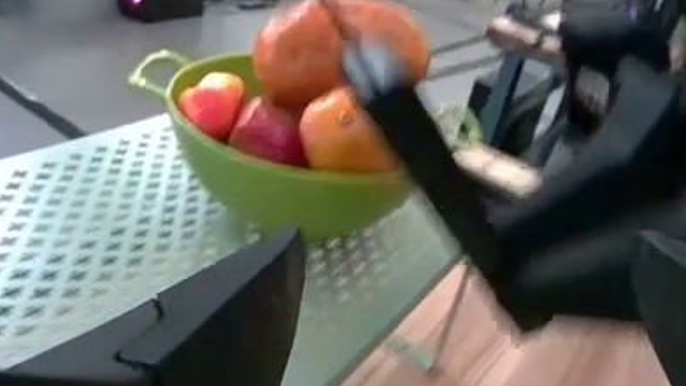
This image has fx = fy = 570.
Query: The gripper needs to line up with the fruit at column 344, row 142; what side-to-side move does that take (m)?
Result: left 0.045
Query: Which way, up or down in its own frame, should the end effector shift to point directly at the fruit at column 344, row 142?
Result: down
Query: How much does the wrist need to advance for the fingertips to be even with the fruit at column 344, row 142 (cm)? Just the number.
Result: 15.7
